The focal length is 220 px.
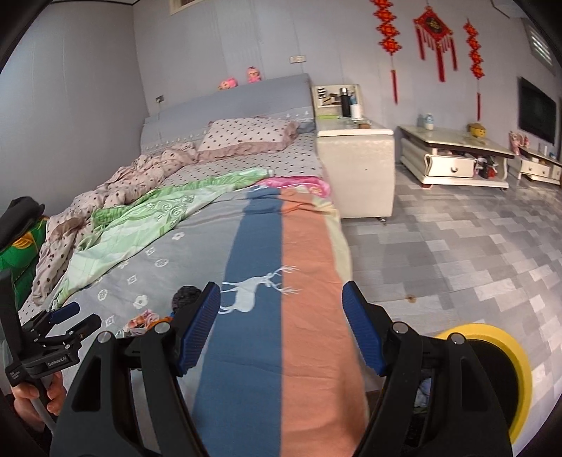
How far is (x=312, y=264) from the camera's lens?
1.410ft

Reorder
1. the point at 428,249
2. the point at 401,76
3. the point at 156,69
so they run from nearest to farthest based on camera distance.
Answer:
the point at 428,249, the point at 401,76, the point at 156,69

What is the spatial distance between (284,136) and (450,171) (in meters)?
1.492

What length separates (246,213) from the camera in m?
0.660

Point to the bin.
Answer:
(492, 369)

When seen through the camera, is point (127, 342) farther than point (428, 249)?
No

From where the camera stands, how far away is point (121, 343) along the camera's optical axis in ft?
0.206

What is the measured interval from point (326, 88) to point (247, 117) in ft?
2.605

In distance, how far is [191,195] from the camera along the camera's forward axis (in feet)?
2.887

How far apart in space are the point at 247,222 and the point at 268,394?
461mm

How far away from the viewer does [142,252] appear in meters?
0.604

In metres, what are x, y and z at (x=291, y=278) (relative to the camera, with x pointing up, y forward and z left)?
(-0.095, 0.405, -0.017)

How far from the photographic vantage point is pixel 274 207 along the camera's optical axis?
0.633 meters

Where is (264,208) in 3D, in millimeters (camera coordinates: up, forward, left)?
(60, 643, 54)

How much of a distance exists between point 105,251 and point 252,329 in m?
0.698

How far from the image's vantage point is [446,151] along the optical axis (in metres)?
1.429

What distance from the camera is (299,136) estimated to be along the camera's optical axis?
1.688 meters

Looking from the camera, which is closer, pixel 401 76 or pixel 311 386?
pixel 311 386
